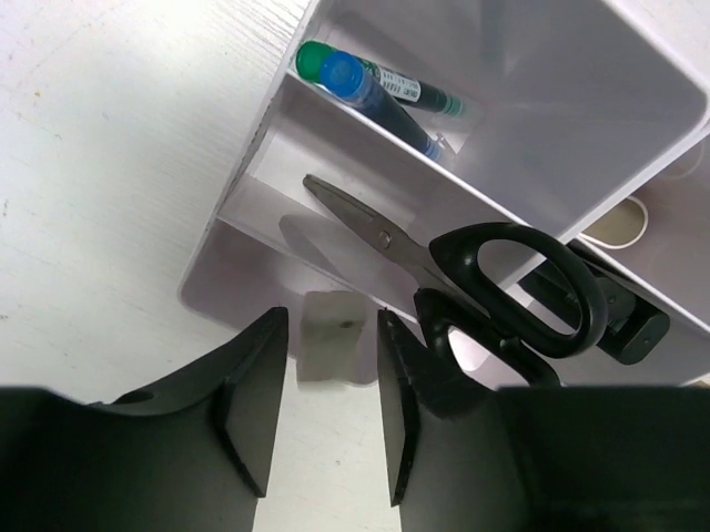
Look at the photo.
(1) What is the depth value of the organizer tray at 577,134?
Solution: Around 14.0 cm
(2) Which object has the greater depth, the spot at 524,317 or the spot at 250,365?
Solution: The spot at 524,317
